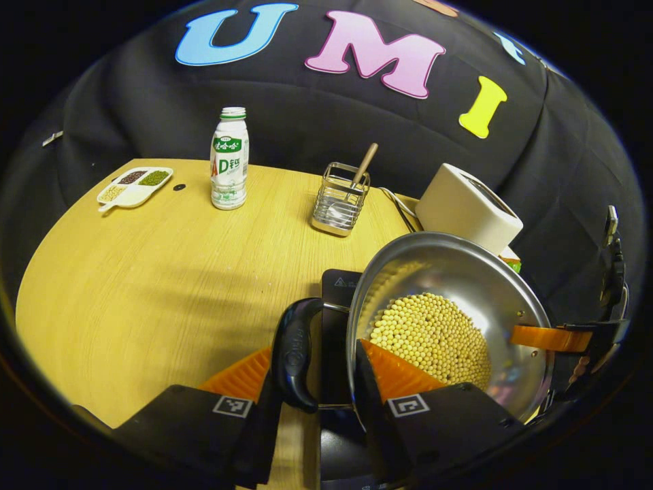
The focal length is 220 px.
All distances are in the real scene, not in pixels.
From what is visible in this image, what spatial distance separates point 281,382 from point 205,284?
20.4cm

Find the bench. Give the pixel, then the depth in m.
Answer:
(154,286), 0.209 m

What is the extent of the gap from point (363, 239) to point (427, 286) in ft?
0.551

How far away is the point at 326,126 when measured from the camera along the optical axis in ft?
1.660

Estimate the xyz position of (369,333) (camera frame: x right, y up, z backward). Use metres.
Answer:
(0.041, -0.094, -0.185)

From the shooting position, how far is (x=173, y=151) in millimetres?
472

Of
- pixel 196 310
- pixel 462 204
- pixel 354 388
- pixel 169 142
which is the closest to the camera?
pixel 354 388

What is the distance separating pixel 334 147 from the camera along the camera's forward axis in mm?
552

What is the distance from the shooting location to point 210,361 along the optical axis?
170 millimetres

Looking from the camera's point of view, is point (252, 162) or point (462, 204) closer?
point (462, 204)

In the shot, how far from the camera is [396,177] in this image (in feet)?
2.070

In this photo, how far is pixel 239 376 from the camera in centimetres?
8.8

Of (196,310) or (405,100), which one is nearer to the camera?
(196,310)

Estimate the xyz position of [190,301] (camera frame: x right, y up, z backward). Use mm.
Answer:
(-162, -76, -214)

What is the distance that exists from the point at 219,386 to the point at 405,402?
8.6 cm

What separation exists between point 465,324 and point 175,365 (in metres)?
0.346

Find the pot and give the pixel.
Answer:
(451, 320)

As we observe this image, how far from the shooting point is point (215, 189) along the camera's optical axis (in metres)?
0.323

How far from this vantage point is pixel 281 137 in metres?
0.517
